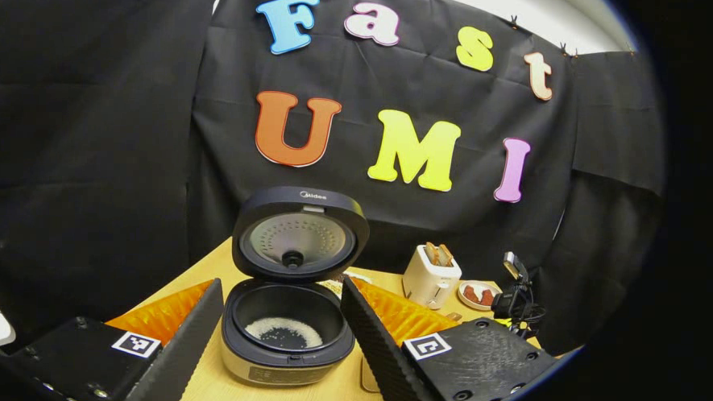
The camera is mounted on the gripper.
**Question:** i need the depth for the point at [131, 237]
Measure in inches. Just the number.
**Answer:** 25.0

**Question:** For the point at [485, 172] and the point at [192, 51], how much farther from the camera is the first (inches)? Just the number.
**Answer:** 12.9

**Question:** Quick sanity check: the point at [118, 146] more than 10 inches out from the camera? Return a boolean.
**Answer:** true

**Question:** 50 inches: is the point at [292, 183] farther than that from the camera? Return a boolean.
**Answer:** false

**Question:** Between the point at [449, 299] and the point at [400, 242], which is at greater depth?
**Answer:** point at [400, 242]

**Question:** Could you work out the distance between the point at [192, 51] and the point at [292, 183] (inches)? Just the number.
**Answer:** 27.4

